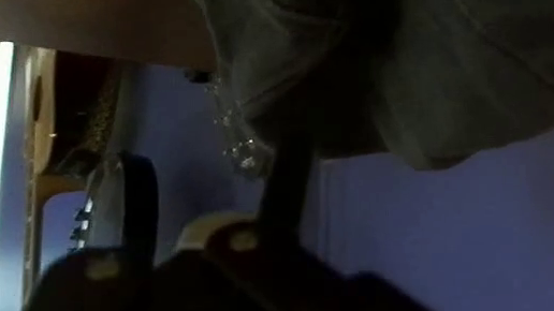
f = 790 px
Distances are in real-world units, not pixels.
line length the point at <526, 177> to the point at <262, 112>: 15.6 inches
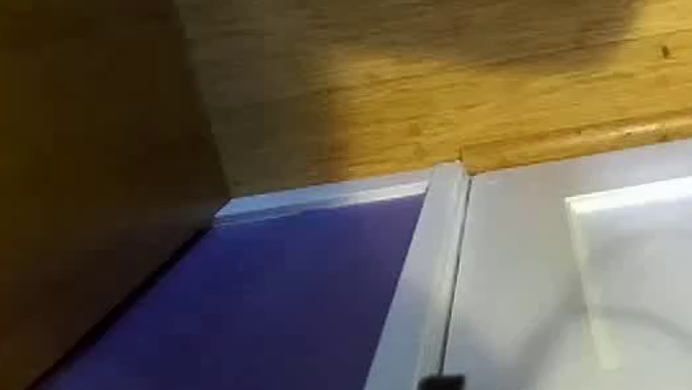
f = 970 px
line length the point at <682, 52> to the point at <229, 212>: 25.4 inches
